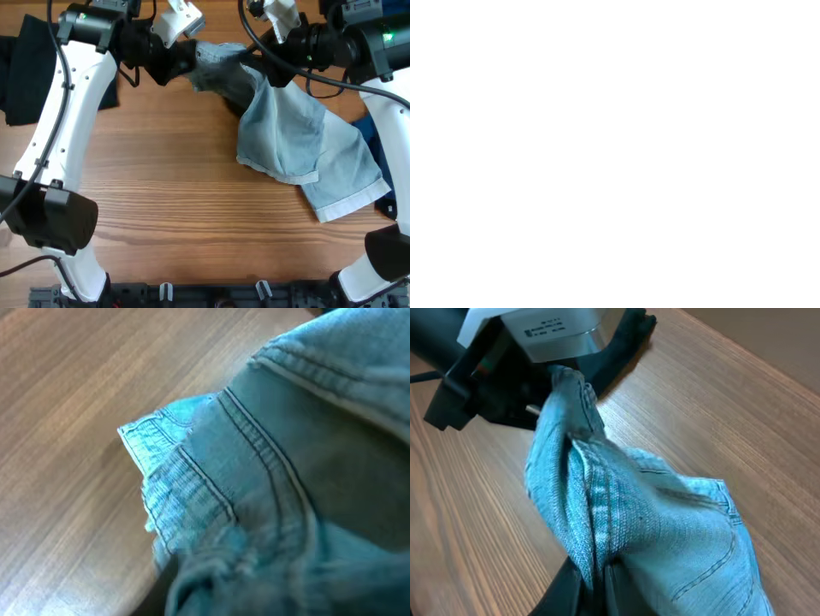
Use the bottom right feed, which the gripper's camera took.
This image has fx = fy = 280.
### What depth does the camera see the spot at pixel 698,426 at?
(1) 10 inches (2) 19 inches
2

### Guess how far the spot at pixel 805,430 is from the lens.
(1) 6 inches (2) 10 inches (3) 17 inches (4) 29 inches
3

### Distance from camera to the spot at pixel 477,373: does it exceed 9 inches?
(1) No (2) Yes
1

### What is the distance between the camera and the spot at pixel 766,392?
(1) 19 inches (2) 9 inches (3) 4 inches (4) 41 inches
1

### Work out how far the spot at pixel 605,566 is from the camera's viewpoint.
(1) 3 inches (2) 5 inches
1

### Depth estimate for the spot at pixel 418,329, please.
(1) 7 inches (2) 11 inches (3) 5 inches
3

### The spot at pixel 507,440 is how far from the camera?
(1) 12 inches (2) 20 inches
2

